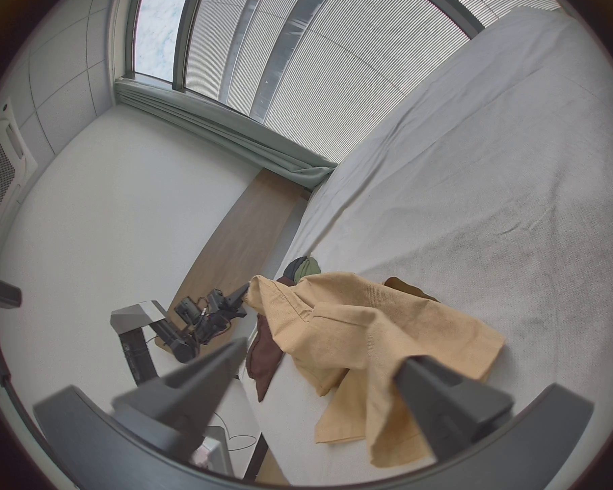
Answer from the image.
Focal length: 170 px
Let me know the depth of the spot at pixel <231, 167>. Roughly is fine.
1314 millimeters.
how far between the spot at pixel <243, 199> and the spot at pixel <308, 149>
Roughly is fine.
594 millimeters.
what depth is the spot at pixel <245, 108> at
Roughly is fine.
1108 millimeters.
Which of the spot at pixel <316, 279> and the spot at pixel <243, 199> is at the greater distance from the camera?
The spot at pixel <243, 199>.
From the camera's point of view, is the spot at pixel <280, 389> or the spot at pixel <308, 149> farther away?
The spot at pixel <308, 149>.
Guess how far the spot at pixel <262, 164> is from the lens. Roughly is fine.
1279 millimeters.
